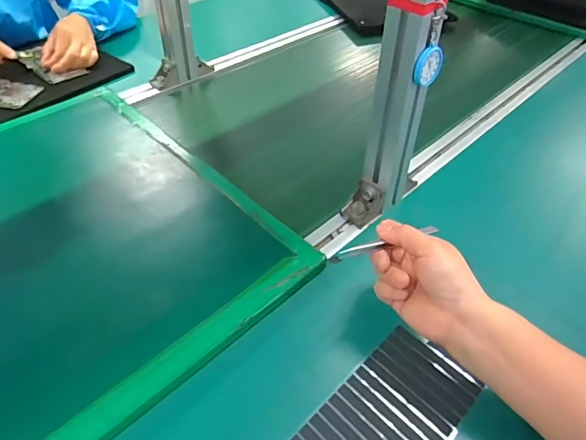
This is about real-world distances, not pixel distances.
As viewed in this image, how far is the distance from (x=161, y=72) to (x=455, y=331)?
2.077 feet

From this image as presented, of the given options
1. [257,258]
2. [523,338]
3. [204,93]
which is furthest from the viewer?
[204,93]

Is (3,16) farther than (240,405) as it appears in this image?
Yes

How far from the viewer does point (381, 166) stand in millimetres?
528

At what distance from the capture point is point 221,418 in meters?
0.44

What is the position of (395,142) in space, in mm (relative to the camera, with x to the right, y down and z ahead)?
(115, -88, 500)

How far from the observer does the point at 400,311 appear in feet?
1.39

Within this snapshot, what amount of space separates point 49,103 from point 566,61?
952 mm

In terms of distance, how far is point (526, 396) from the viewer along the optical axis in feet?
1.18

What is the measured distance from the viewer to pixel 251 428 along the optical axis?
445 millimetres

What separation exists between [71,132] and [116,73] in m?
0.18

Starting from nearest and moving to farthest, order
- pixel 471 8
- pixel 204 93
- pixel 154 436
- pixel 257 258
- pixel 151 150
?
pixel 154 436 → pixel 257 258 → pixel 151 150 → pixel 204 93 → pixel 471 8

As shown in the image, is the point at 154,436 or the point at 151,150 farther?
the point at 151,150

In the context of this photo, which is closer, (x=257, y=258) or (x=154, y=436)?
(x=154, y=436)

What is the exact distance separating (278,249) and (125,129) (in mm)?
321

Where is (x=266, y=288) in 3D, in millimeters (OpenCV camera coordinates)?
(-28, 69, 478)

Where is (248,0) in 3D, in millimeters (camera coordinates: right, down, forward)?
(-238, -1187, 2343)

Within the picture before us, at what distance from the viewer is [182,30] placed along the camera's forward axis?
72.4 cm

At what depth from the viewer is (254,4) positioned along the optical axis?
236.5cm

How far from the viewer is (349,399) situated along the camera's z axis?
1.360ft

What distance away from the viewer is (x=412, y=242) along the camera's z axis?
0.40 meters

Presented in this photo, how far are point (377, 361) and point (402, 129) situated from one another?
0.778ft

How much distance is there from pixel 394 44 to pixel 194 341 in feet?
1.14
